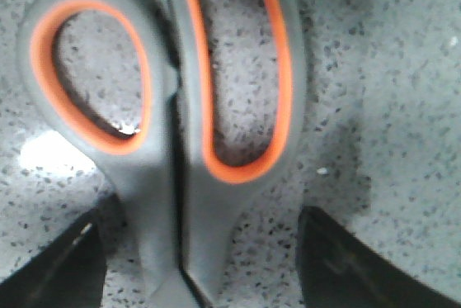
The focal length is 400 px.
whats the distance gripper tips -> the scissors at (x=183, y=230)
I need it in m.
The fingertips are 0.006 meters from the scissors.
